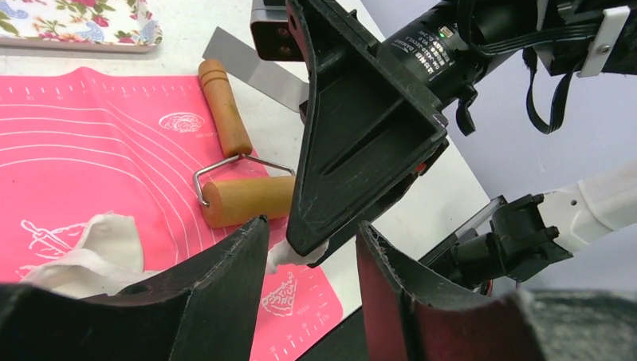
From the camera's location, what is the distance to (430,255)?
1.590 ft

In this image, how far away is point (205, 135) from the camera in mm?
352

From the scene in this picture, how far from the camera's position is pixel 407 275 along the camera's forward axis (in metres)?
0.084

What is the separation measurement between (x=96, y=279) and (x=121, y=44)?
22.1cm

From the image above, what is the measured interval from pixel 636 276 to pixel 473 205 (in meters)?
0.317

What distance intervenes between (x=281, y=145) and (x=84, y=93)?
0.651 ft

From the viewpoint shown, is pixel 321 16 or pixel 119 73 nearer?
pixel 321 16

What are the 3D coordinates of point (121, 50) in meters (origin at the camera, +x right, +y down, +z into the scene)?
(-0.193, -0.127, 0.339)

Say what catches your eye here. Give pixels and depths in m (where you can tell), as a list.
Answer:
- wooden rolling pin (237, 196): 0.291 m
- pink mat (82, 151): 0.272 m
- grey metal scraper (257, 67)

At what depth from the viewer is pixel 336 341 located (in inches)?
12.84

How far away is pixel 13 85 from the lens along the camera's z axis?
0.266 meters

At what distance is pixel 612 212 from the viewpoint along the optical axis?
1.162ft

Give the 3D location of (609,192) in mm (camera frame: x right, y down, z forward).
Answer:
(307, 13, 356)

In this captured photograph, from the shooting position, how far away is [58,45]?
29.6 centimetres

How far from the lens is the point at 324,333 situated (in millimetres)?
322

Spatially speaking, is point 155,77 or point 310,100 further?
point 155,77

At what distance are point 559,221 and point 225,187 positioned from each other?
14.60 inches

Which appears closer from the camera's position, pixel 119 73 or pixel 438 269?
pixel 119 73
